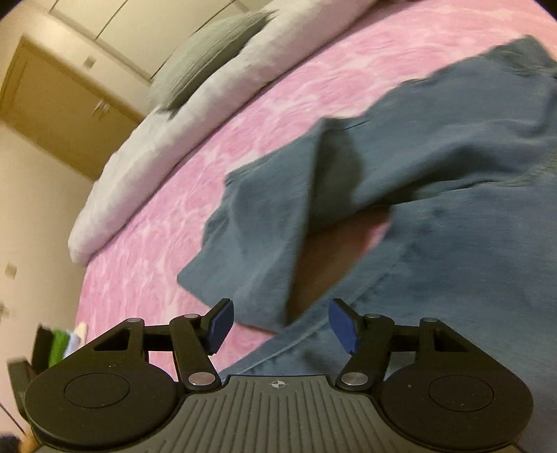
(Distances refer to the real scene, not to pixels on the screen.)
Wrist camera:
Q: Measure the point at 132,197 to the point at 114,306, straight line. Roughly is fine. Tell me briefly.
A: They're about 291 mm apart.
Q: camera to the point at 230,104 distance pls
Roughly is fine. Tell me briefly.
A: The camera is 486 mm from the point at 230,104.
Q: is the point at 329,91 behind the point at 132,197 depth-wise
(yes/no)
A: no
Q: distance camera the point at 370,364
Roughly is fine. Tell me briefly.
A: I'd estimate 61 mm.
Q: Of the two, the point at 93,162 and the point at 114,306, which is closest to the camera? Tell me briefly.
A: The point at 114,306 is nearer the lens.
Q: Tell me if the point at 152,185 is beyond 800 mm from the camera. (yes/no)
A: no
